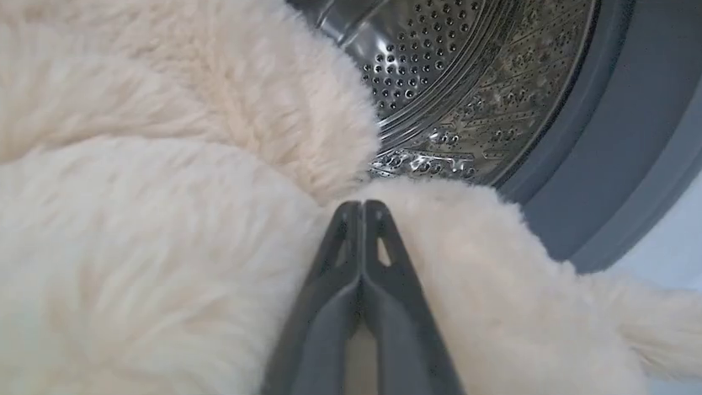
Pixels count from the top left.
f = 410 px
Query: Looking at this photo, what's the depth of the surface at (643, 14)?
[A] 1.9cm
[B] 7.9cm
[C] 3.9cm
[D] 15.9cm
Result: [D] 15.9cm
Query: Please tell me the depth of the surface at (601, 7) as seen from the camera.
[A] 41.5cm
[B] 27.6cm
[C] 18.4cm
Result: [C] 18.4cm
Query: how far away is the surface at (653, 8) from the camera in this shot
[A] 4.6cm
[B] 8.4cm
[C] 15.3cm
Result: [C] 15.3cm
Query: Tell me: the surface at (615, 240) or the surface at (406, 102), which is nearer the camera?
[A] the surface at (615, 240)
[B] the surface at (406, 102)
Result: [A] the surface at (615, 240)
Query: Using depth, how far is the surface at (406, 102) from the surface at (643, 14)?
[A] 151.2cm
[B] 21.2cm
[C] 78.5cm
[D] 40.8cm
Result: [D] 40.8cm
Query: which one is more distant the surface at (493, 34) or the surface at (626, 236)
[A] the surface at (626, 236)
[B] the surface at (493, 34)
Result: [B] the surface at (493, 34)
Query: How far from the surface at (626, 236) is the surface at (615, 240)? I need it in cm.
Result: 0.6cm
